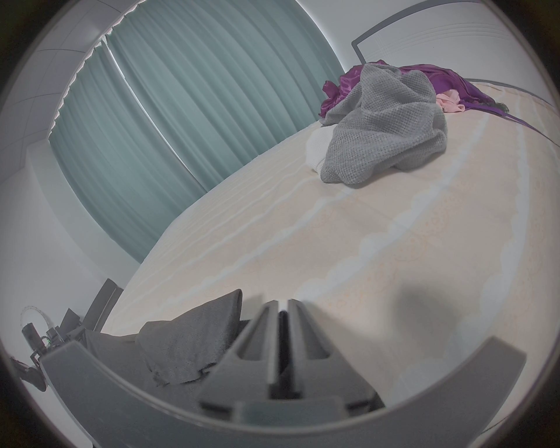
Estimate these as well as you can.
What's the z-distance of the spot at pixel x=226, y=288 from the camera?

About 5.5 inches.

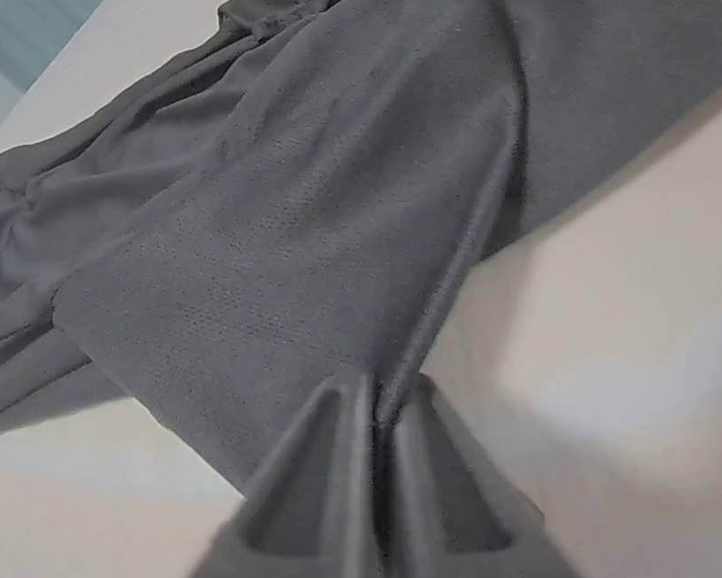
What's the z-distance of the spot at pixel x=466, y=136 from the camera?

About 4.2 inches.

